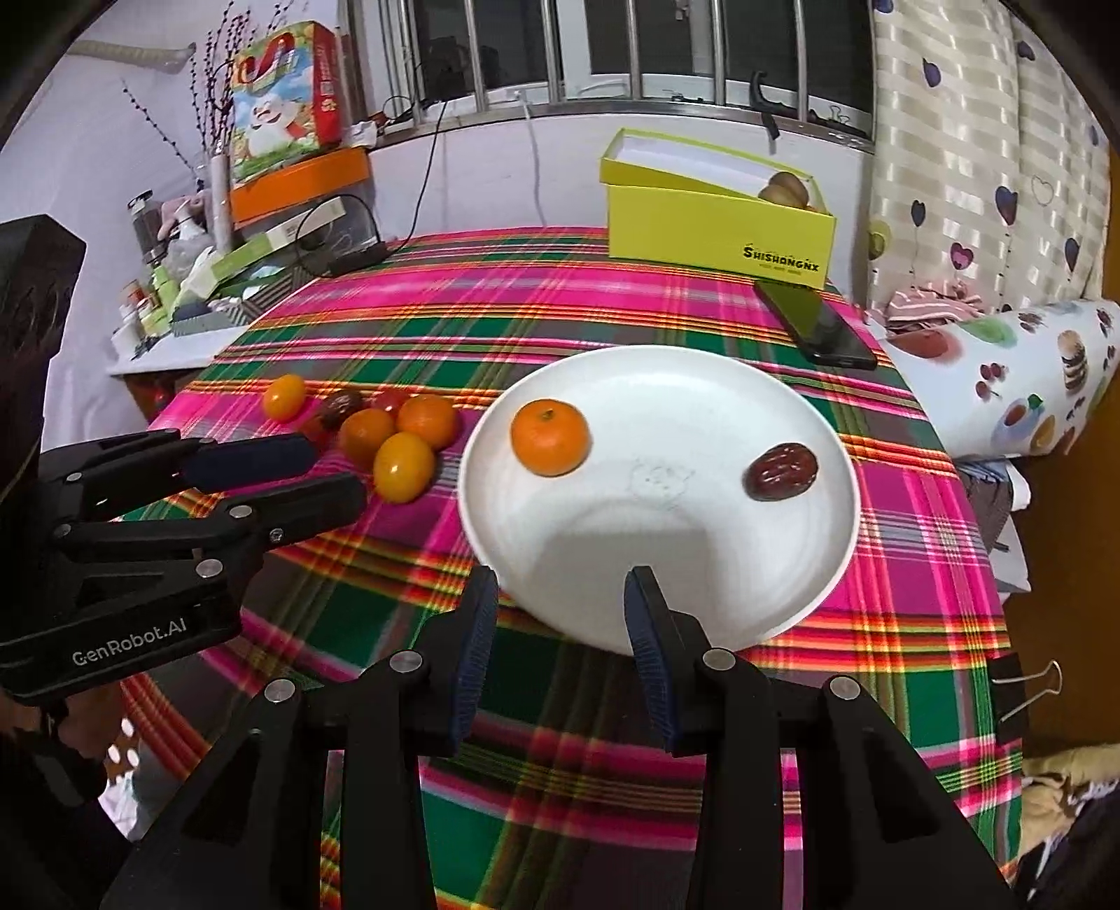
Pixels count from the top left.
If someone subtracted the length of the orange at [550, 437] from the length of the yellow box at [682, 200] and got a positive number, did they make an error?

No.

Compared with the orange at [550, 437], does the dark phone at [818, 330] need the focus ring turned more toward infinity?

Yes.

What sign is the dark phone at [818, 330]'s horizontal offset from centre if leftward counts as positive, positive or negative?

Negative.

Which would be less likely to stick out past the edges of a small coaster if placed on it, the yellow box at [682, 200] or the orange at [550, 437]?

The orange.

